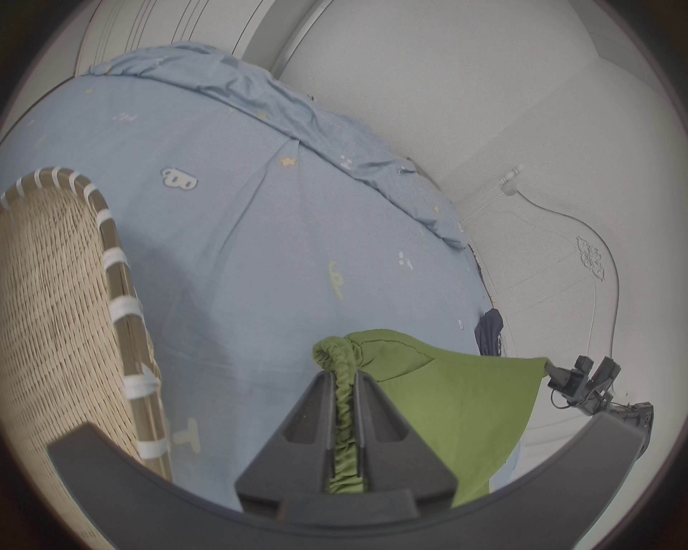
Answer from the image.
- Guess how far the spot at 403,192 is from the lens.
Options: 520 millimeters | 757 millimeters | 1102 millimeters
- 520 millimeters
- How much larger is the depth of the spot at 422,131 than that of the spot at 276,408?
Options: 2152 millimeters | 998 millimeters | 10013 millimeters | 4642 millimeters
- 998 millimeters
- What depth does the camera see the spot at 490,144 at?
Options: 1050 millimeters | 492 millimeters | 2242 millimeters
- 1050 millimeters
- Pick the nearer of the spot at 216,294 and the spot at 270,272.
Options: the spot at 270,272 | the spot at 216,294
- the spot at 216,294
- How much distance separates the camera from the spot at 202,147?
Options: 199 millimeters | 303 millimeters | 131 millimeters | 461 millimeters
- 199 millimeters
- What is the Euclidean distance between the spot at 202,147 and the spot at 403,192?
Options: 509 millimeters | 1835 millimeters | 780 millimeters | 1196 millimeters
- 509 millimeters
